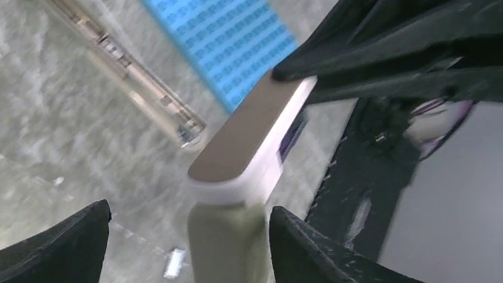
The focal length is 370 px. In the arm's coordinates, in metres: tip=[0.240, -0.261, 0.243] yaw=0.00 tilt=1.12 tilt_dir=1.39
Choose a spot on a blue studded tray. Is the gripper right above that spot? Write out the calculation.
Blue studded tray: at (209, 7)
Going straight down, the gripper lands at: (188, 212)
Error right in the picture ≈ 0.082 m
Error up in the picture ≈ 0.246 m
Picture right, in the arm's axes = (cos(yaw), sin(yaw)) = (cos(0.00), sin(0.00)) = (1.000, 0.000)
Picture up, in the arm's axes = (-sin(yaw), cos(yaw)) = (0.000, 1.000)
Move = error right × picture right + error up × picture up = 0.082 × (1.000, 0.000) + 0.246 × (0.000, 1.000) = (0.082, 0.246) m
Target = tip + move = (0.240, -0.261) + (0.082, 0.246) = (0.322, -0.015) m
Length of the move = √(0.082² + 0.246²) = 0.259 m
Lined up (within 0.02 m)? 0.259 ≥ 0.02, so no
